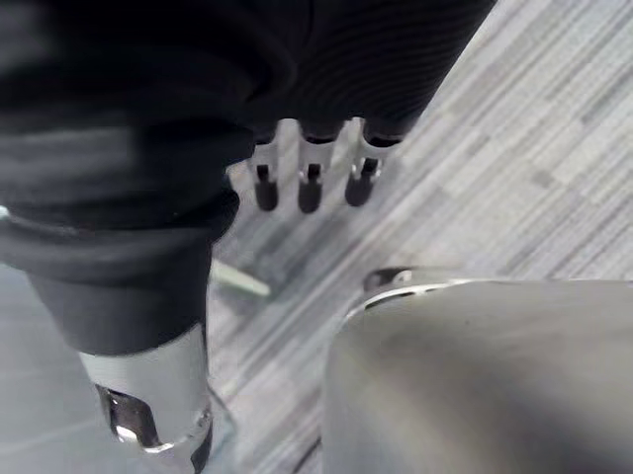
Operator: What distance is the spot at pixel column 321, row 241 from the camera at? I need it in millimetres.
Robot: It's about 624mm away.
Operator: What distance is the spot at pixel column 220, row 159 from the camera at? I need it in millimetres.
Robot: It's about 56mm away.
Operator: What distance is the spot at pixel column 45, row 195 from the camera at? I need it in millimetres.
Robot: It's about 45mm away.
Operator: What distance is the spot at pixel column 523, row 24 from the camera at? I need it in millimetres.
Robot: It's about 568mm away.
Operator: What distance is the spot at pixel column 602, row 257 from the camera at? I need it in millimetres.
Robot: It's about 483mm away.
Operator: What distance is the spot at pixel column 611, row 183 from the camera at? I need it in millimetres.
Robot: It's about 492mm away.
